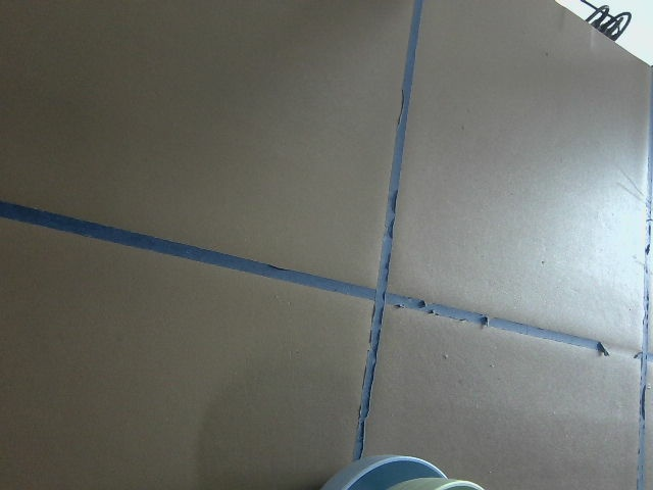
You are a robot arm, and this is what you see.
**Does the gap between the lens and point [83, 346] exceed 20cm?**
yes

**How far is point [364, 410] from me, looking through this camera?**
It's 39.4cm away.

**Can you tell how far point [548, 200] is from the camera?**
Point [548, 200] sits about 52.6cm away.

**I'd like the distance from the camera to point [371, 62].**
Depth: 43.4cm.

